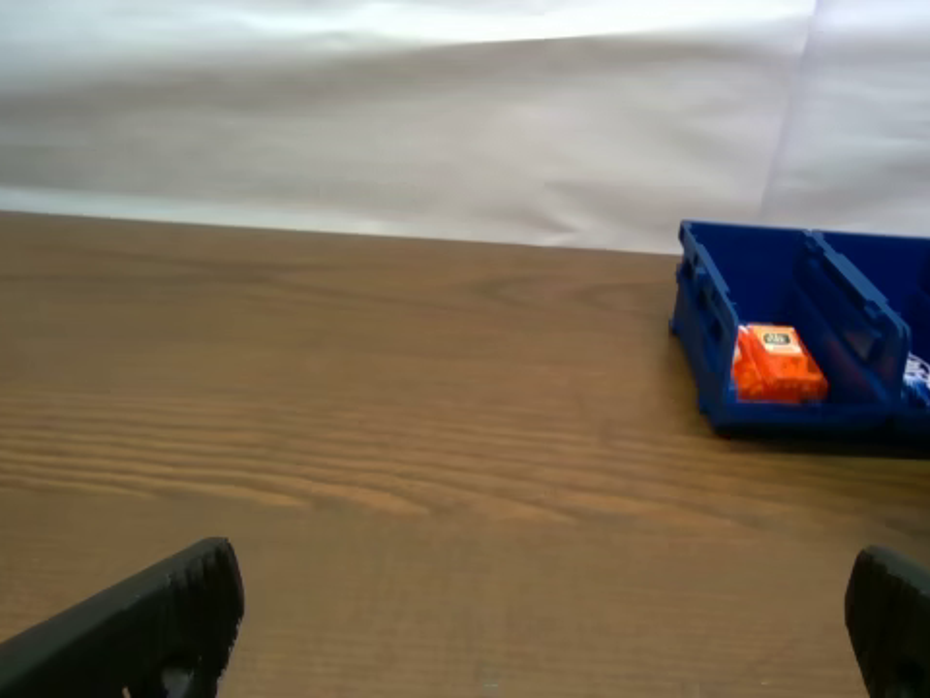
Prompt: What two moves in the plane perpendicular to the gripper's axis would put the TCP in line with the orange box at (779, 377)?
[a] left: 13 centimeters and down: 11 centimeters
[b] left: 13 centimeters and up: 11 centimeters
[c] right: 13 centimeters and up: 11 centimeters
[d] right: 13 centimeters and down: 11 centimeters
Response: d

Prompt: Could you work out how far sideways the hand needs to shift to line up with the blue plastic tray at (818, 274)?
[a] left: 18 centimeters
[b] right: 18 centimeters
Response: b

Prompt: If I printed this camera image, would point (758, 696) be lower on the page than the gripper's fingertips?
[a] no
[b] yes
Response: b

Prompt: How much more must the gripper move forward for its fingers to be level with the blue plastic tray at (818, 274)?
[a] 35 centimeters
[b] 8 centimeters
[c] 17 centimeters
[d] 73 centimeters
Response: a

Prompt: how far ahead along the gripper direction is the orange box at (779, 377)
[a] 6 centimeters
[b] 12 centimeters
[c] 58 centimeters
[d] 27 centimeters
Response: d

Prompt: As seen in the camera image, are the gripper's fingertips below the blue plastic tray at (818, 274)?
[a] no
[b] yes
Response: b

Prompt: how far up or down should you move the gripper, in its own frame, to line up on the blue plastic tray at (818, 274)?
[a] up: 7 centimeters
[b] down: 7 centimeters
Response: b

